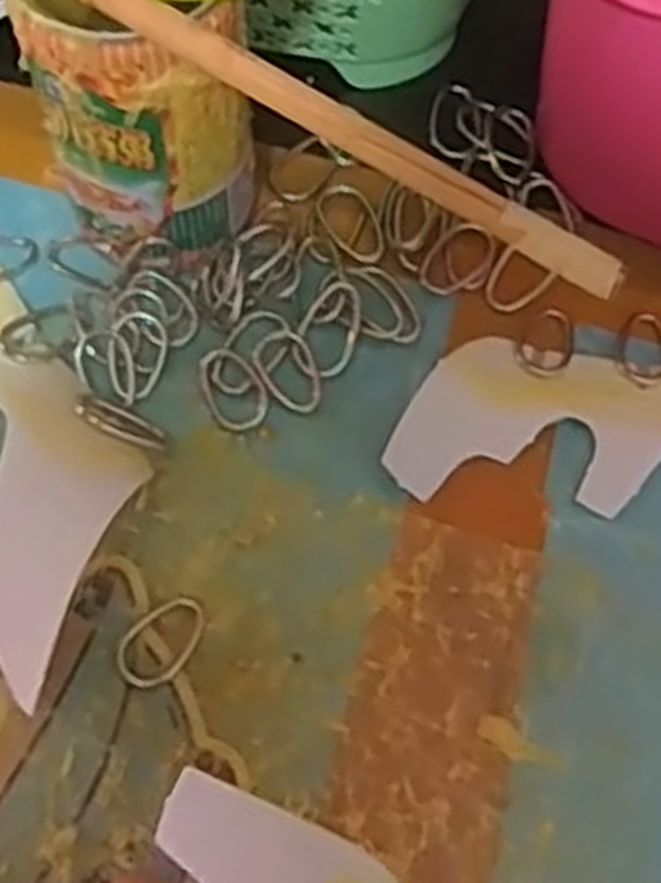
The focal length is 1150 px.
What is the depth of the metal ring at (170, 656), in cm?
33.5
